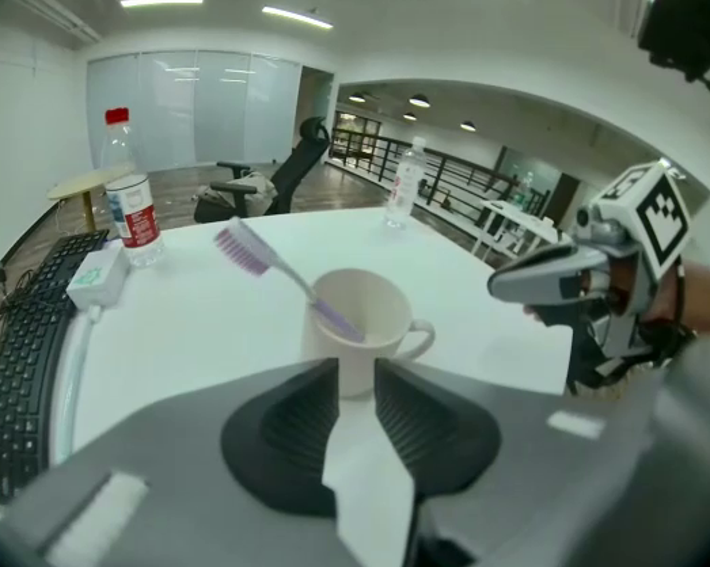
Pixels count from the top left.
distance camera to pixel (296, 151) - 1192 millimeters
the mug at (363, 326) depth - 200 millimeters
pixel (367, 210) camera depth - 549 millimeters
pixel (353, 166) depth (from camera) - 4494 millimeters
